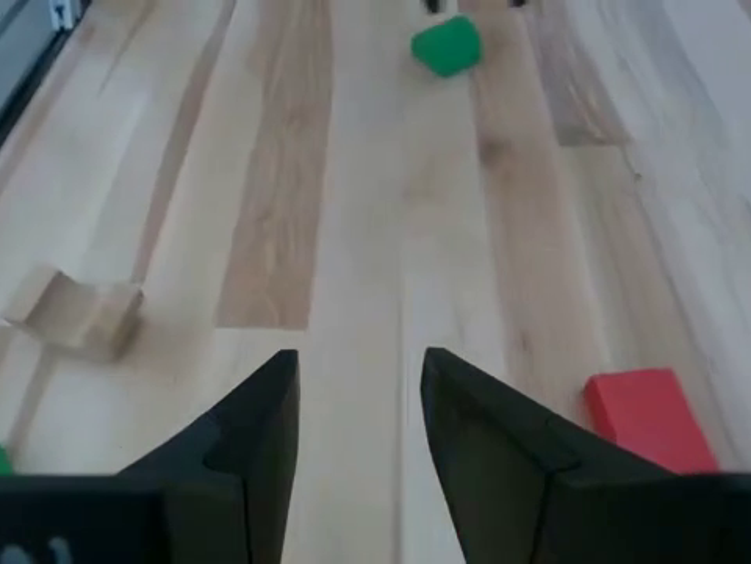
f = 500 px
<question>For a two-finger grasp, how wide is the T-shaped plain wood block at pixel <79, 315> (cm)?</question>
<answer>3.2cm</answer>
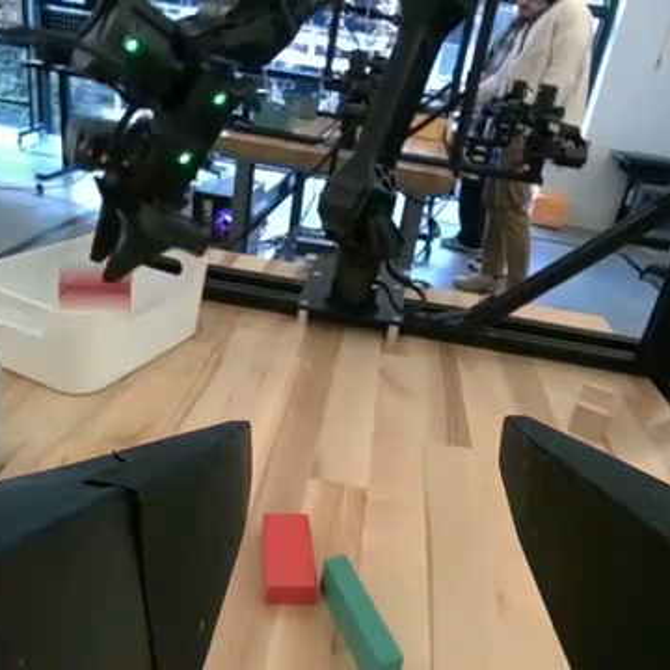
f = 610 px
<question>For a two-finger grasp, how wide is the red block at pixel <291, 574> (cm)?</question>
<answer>3.0cm</answer>
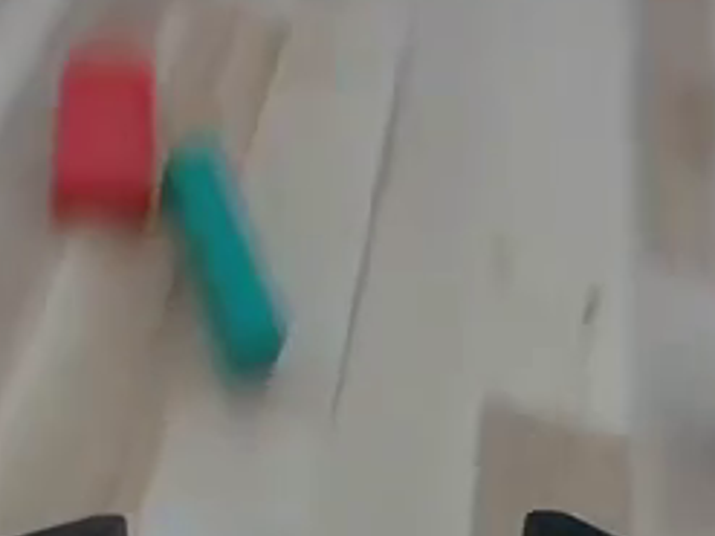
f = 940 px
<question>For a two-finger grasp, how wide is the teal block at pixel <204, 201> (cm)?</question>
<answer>2.1cm</answer>
